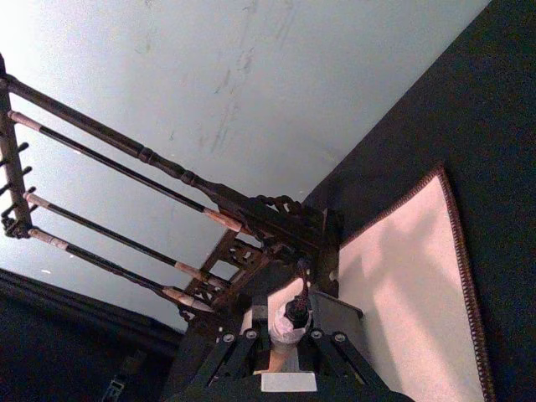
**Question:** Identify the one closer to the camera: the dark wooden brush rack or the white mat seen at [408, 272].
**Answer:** white mat

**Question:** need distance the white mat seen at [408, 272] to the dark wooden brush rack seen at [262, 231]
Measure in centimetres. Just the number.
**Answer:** 12.8

